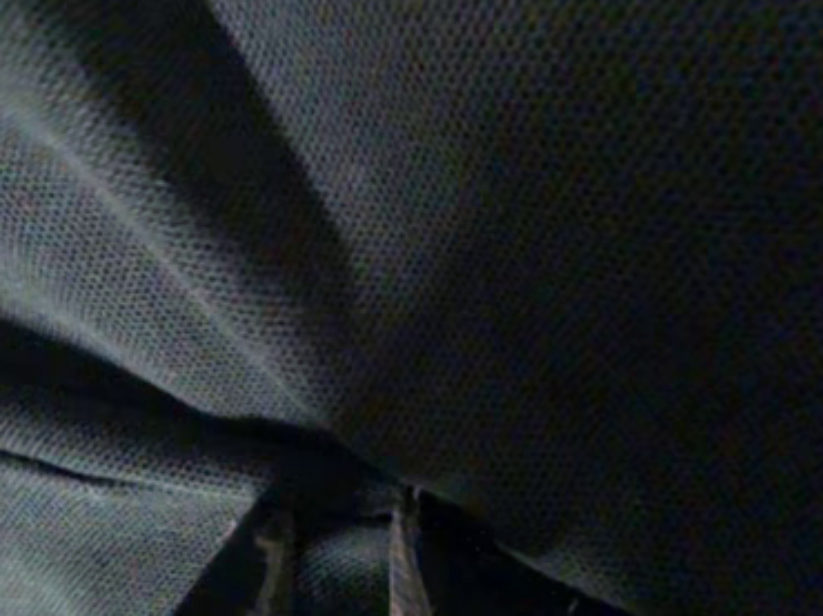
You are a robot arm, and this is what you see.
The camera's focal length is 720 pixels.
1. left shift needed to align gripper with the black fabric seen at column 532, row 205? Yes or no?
No
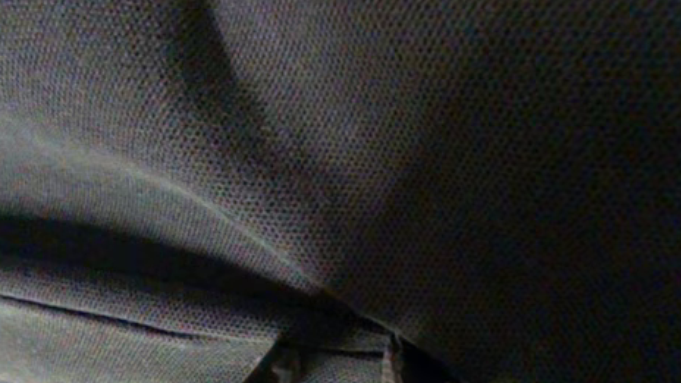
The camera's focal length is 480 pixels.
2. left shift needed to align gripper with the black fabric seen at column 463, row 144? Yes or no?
No
